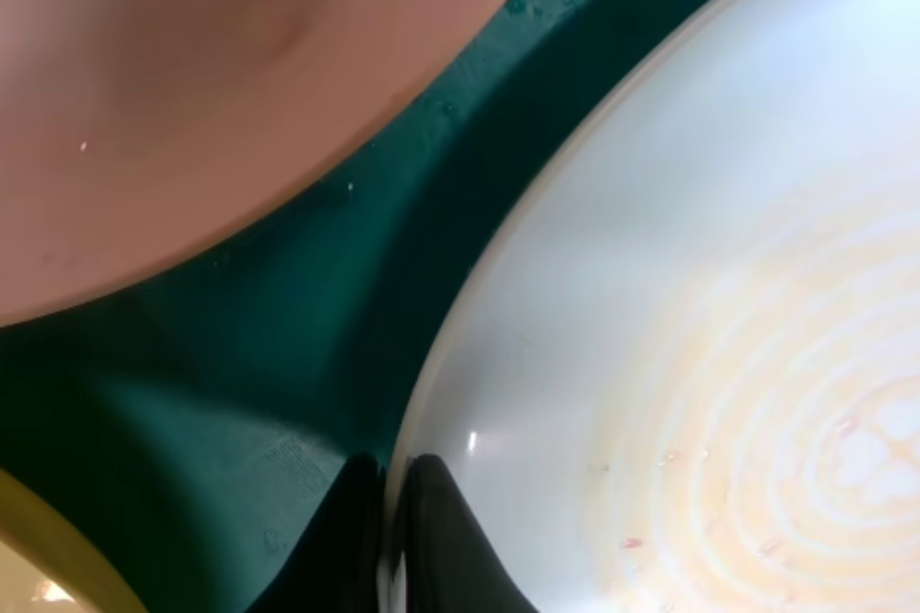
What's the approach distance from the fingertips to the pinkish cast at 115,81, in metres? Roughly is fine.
0.01 metres
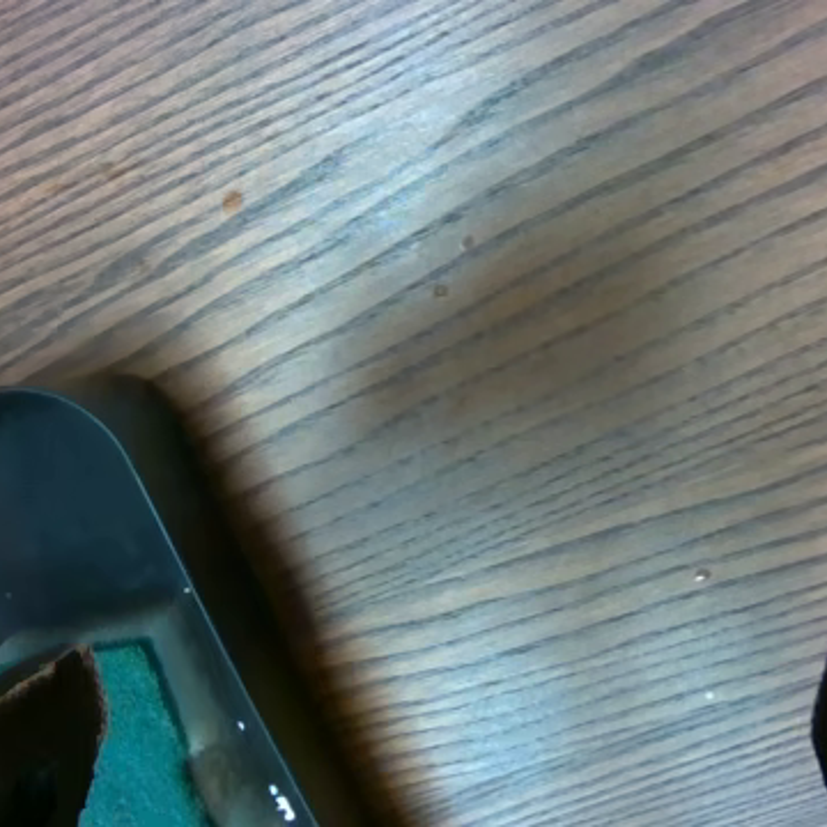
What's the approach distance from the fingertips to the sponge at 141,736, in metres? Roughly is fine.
0.07 metres
